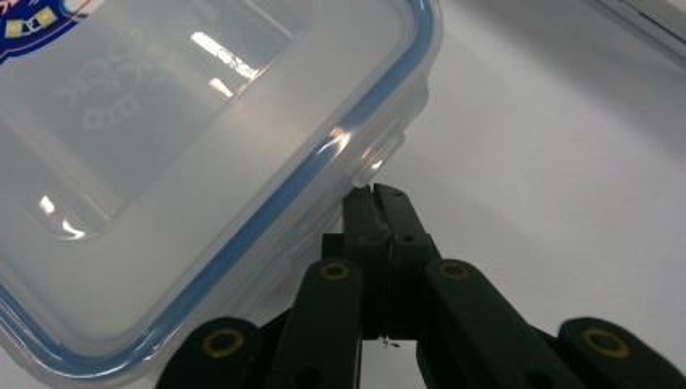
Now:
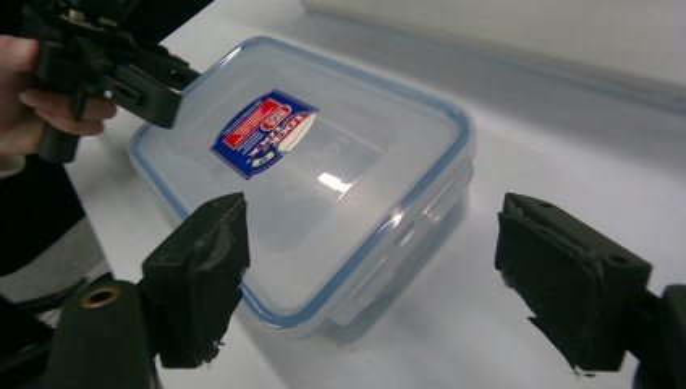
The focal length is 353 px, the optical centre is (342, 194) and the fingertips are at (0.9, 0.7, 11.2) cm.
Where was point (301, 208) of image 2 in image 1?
[126, 140]
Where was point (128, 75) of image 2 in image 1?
out of view
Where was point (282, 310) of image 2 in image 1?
[92, 344]
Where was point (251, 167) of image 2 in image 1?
[5, 39]
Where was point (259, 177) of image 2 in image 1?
[24, 64]
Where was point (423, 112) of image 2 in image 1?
out of view
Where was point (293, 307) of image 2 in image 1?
[115, 336]
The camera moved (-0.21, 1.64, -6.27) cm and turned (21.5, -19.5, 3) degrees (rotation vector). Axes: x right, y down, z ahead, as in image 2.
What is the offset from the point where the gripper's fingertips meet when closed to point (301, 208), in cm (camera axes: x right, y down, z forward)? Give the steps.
Same point in image 1: (126, 140)
Lens distortion: small
Corrected for the turn = (126, 140) rotated by (-21.5, 19.5, -3) degrees = (267, 281)
Parallax in y = 281 - 208 = 73 px
Pixels from centre = 281 - 194 = 87 px
Depth = (focal length * move down - pixels from centre * move ahead) / parallax = (353 * 1.64 - 87 * (-6.27)) / 73 = (578.92 - (-545.49)) / 73 = 1124.41 / 73 = 15.4 cm
Right of the camera = (x - centre x) * depth / focal length = (301 - 342) * 15.4 / 353 = -1.8 cm
Down from the camera = (y - centre y) * depth / focal length = (208 - 194) * 15.4 / 353 = 0.6 cm
From the fingertips = (right, down, depth) - fingertips = (-1.8, 0.6, 15.4) - (0.9, 0.7, 11.2) = (-2.7, -0.1, 4.2) cm
Would the fingertips close on that exact spot? no
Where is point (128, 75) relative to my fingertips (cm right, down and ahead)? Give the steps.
Same point in image 1: out of view, so can't triangulate
Estimated depth ≈ 20.2 cm
Right of the camera ≈ -12.4 cm
Down from the camera ≈ -6.9 cm
From the fingertips = (right, down, depth) - fingertips = (-12.4, -6.9, 20.2) - (0.9, 0.7, 11.2) = (-13.3, -7.6, 9.0) cm
Would the fingertips close on that exact spot? no
